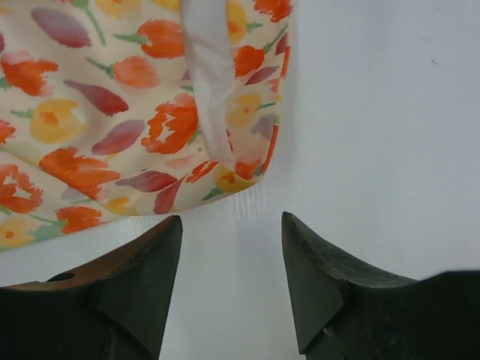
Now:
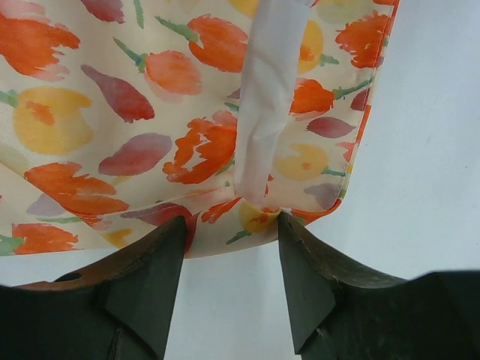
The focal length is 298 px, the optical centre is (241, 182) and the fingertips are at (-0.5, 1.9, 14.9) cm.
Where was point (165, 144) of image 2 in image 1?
[140, 125]
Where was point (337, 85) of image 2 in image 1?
[265, 42]
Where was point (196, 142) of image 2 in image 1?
[163, 120]
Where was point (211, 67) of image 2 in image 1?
[161, 59]
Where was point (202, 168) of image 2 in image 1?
[174, 139]
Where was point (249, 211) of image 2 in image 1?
[222, 170]
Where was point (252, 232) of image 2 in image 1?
[223, 190]
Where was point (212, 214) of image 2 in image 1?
[195, 177]
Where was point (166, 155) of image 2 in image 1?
[142, 133]
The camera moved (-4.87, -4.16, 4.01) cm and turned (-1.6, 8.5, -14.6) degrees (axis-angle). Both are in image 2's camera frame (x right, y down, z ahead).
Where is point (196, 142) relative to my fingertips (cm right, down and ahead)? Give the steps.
In image 1: (163, 120)
Lens distortion: small
Corrected for the turn = (163, 120) rotated by (1.6, -8.5, 14.6) degrees = (134, 84)
Disparity in x = 134 - 196 = -62 px
Pixels from centre = 134 - 241 = -107 px
Depth = (focal length * move right - pixels from centre * move ahead) / disparity = (298 * (-4.87) - (-107) * 4.01) / (-62) = (-1451.26 - (-429.07)) / (-62) = -1022.19 / (-62) = 16.5 cm
Right of the camera = (x - centre x) * depth / focal length = (196 - 241) * 16.5 / 298 = -2.5 cm
Down from the camera = (y - centre y) * depth / focal length = (142 - 182) * 16.5 / 298 = -2.2 cm
From the fingertips = (right, down, depth) - fingertips = (-2.5, -2.2, 16.5) - (-0.5, 1.9, 14.9) = (-2.0, -4.1, 1.6) cm
If I closed now, would that point be between the fingertips? no
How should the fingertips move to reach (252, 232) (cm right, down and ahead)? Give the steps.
In image 1: (223, 190)
Lens distortion: small
Corrected for the turn = (223, 190) rotated by (1.6, -8.5, 14.6) degrees = (178, 171)
Disparity in x = 178 - 252 = -74 px
Pixels from centre = 178 - 241 = -63 px
Depth = (focal length * move right - pixels from centre * move ahead) / disparity = (298 * (-4.87) - (-63) * 4.01) / (-74) = (-1451.26 - (-252.63)) / (-74) = -1198.63 / (-74) = 16.2 cm
Right of the camera = (x - centre x) * depth / focal length = (252 - 241) * 16.2 / 298 = 0.6 cm
Down from the camera = (y - centre y) * depth / focal length = (232 - 182) * 16.2 / 298 = 2.7 cm
From the fingertips = (right, down, depth) - fingertips = (0.6, 2.7, 16.2) - (-0.5, 1.9, 14.9) = (1.1, 0.8, 1.3) cm
If I closed now, would that point be between the fingertips? maybe
